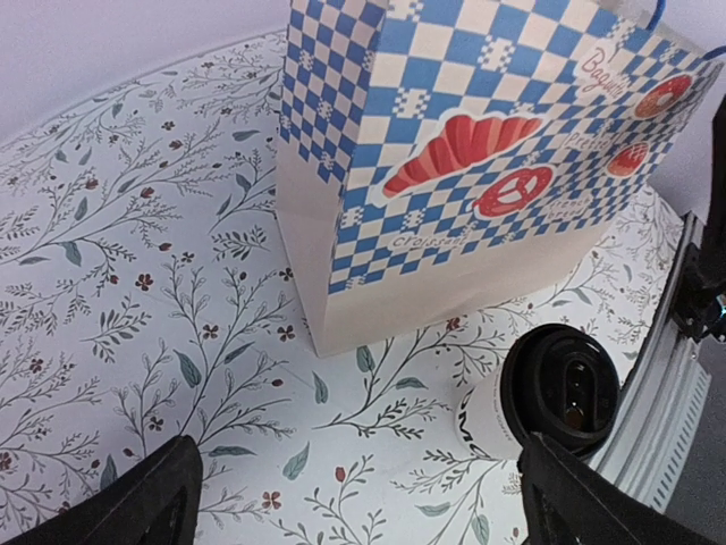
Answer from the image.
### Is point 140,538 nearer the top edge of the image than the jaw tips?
No.

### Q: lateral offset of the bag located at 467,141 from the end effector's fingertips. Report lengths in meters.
0.043 meters to the right.

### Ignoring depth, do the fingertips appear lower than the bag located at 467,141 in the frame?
Yes.

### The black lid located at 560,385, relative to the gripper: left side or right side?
Right.

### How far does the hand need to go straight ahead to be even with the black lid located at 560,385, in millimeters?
81 millimeters.

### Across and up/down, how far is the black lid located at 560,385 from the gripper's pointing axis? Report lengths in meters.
0.112 meters to the right, 0.054 meters down.

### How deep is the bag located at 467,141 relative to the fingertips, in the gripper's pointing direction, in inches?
3.7 inches.

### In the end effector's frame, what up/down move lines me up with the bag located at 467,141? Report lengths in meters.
0.070 meters up.

